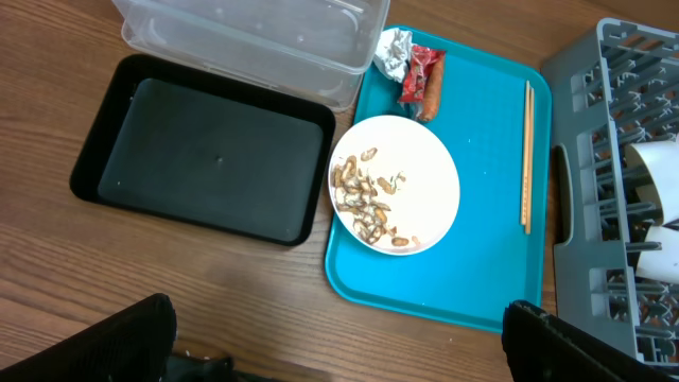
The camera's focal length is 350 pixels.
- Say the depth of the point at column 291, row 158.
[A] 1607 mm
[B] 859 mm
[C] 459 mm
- C
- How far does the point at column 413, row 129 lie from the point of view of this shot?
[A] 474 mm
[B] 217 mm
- A
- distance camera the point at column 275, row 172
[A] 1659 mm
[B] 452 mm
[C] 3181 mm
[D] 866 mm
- B
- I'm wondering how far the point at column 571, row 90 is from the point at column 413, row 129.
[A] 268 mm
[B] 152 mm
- A
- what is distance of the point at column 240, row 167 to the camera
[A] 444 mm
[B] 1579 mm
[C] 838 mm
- A
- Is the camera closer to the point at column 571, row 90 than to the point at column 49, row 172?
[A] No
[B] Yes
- A
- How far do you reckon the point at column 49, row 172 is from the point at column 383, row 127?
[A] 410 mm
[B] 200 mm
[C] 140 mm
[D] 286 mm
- A
